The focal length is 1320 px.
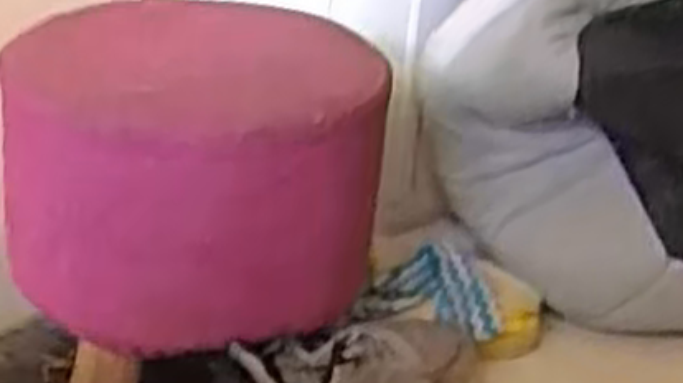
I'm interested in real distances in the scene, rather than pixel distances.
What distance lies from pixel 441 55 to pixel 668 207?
0.739 feet

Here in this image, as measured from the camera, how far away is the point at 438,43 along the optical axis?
113.5 cm

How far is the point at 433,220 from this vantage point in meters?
1.24

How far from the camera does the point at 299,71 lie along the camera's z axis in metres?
0.92

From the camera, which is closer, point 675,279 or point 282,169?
point 282,169

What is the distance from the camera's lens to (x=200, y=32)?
99.5cm

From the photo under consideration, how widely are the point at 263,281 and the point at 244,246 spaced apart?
1.23 inches

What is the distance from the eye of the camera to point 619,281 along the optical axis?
45.01 inches

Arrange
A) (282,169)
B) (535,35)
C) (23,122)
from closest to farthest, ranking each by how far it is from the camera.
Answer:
1. (282,169)
2. (23,122)
3. (535,35)

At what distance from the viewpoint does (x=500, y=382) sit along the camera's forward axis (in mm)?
1078

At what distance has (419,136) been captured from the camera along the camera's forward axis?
1.18 m

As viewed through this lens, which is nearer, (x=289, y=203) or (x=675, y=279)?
(x=289, y=203)

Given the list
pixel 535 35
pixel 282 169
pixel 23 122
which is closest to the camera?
pixel 282 169

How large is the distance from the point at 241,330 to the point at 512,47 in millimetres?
350

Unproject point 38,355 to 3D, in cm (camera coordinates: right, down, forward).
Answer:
(-24.8, 13.5, 106.4)

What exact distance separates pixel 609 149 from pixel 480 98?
4.48 inches

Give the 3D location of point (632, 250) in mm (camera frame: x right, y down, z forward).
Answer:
(242, 49, 1133)

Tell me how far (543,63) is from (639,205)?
147 mm

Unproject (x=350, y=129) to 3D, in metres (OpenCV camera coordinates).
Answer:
(0.006, -0.041, 0.871)

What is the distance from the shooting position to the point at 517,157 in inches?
45.61

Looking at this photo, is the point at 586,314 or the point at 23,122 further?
the point at 586,314

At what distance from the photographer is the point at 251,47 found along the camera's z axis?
0.98 meters

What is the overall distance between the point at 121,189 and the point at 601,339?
48.4 cm
